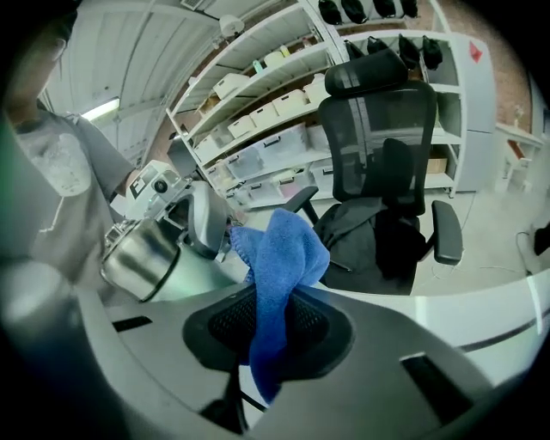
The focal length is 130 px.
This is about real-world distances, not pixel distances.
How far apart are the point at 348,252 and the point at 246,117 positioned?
1.363 metres

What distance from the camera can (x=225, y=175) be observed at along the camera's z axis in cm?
157.8

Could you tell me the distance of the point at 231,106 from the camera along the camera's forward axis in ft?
3.916

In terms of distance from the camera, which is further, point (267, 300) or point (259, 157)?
point (259, 157)

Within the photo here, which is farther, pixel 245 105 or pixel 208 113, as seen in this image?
pixel 245 105

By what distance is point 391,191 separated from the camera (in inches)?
18.24

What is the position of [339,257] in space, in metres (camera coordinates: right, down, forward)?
(0.242, 0.146, 0.439)

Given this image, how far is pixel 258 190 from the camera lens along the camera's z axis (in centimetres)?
164.1

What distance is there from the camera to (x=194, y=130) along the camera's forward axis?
1301mm

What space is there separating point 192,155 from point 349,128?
1.912 metres

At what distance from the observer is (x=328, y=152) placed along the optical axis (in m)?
1.006

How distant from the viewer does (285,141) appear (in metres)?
1.053

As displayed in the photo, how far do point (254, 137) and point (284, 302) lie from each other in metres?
1.740

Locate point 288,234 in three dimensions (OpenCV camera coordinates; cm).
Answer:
(1.0, 1.1, 8.8)

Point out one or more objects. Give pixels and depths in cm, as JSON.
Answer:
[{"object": "black office chair", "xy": [382, 162], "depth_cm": 44.6}, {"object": "blue cloth", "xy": [284, 254], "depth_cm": 8.5}]

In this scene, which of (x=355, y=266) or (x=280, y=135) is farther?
(x=280, y=135)

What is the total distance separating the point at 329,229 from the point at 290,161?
2.959 ft

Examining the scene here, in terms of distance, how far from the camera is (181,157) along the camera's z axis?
6.796ft
